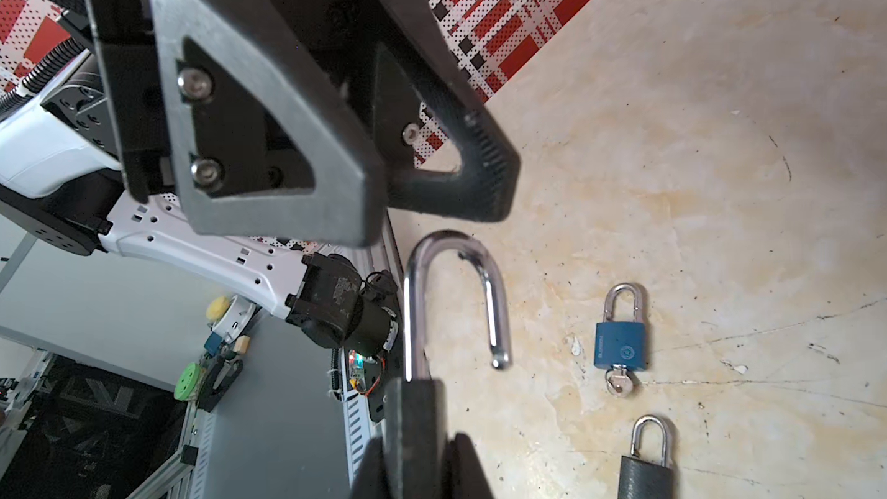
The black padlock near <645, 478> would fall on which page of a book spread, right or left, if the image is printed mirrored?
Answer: left
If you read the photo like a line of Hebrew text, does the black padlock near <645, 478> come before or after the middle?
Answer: before
